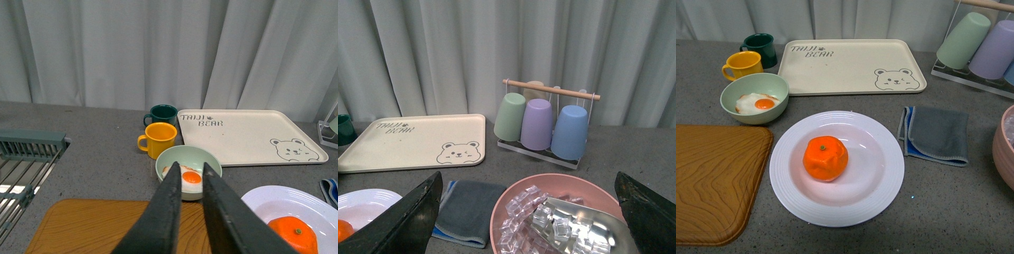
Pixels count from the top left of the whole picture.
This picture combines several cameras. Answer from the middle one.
Relative to the camera, pixel (x=338, y=136) sits at a depth of 60.8 cm.
The range from the camera to pixel (x=636, y=37) is 58.3 cm.
The estimated distance from pixel (x=636, y=37) to pixel (x=593, y=26) is 12.8 cm.
